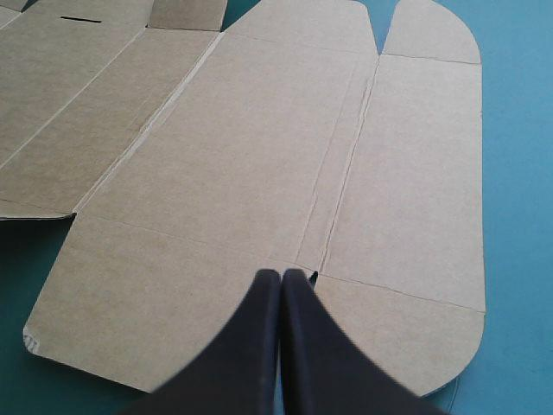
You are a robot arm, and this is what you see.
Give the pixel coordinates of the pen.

not found

